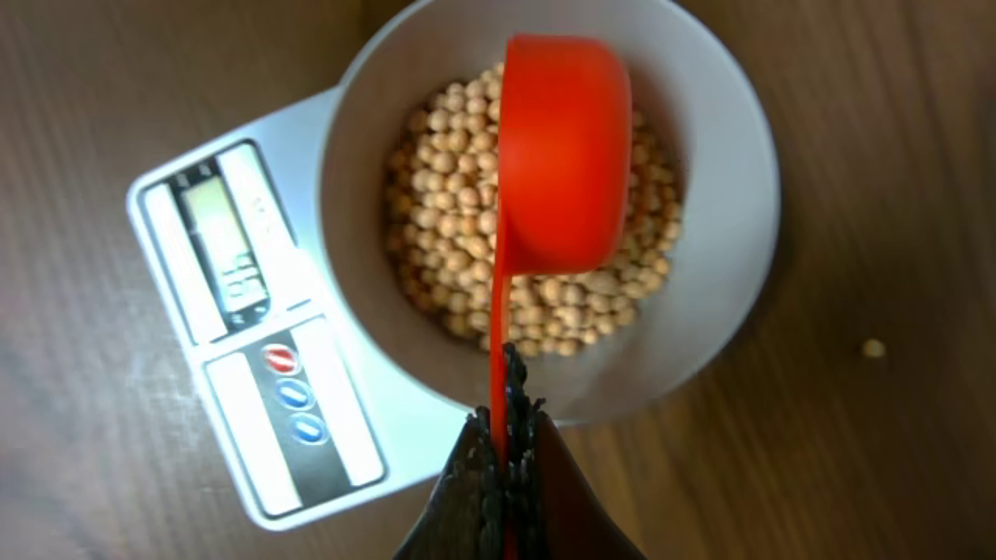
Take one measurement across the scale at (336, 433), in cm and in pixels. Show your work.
True size ≈ 15.1 cm
Edge pixels: (224, 134), (372, 498)
Size in pixels = √((372 − 224)² + (498 − 134)²) = 393 px
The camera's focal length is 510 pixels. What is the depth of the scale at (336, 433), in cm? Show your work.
Depth = focal length × true size ÷ size in pixels = 510 × 15.1 ÷ 393 = 19.6 cm
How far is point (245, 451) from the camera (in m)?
0.196
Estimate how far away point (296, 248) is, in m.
0.192
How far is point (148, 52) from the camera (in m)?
0.215
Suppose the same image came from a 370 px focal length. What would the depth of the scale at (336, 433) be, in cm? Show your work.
Depth = focal length × true size ÷ size in pixels = 370 × 15.1 ÷ 393 = 14.2 cm
